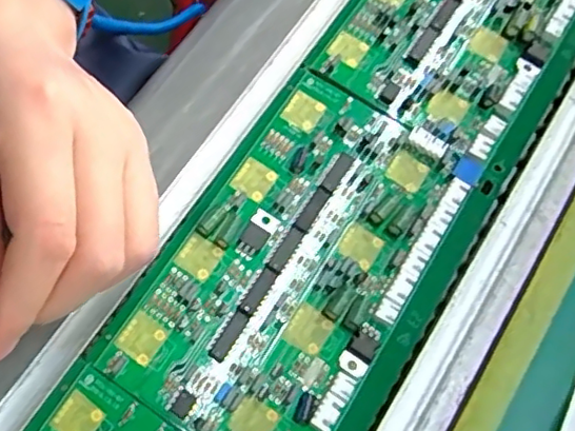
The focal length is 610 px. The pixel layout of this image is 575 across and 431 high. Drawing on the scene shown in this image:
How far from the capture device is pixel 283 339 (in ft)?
0.78

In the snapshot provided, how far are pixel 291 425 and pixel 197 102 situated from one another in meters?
0.13

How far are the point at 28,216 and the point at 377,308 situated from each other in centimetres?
14.1

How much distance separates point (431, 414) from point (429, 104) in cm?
13.0

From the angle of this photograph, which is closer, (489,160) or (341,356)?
(341,356)

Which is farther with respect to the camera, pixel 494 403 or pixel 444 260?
pixel 444 260

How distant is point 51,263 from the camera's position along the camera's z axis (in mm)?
154

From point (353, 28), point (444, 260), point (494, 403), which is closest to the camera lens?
point (494, 403)

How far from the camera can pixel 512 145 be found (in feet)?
0.92

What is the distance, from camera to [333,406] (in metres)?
0.23

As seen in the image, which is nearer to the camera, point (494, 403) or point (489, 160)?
point (494, 403)

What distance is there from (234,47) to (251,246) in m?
0.09

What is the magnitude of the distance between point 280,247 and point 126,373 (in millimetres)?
77

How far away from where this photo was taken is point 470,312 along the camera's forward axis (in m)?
0.25

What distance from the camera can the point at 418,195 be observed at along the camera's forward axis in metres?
0.27

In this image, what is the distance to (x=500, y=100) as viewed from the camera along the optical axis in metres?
0.29

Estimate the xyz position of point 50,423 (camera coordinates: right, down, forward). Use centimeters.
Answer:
(-8.6, 7.5, 21.0)

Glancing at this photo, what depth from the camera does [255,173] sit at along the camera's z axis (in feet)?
0.84

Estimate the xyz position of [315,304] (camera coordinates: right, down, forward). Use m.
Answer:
(0.009, 0.034, 0.242)

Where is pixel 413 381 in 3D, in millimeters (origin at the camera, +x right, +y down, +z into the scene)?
(44, 61, 238)

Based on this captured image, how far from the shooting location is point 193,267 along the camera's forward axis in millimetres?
240

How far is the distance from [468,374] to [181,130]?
140mm

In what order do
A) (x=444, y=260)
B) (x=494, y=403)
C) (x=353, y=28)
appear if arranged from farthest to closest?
(x=353, y=28) → (x=444, y=260) → (x=494, y=403)
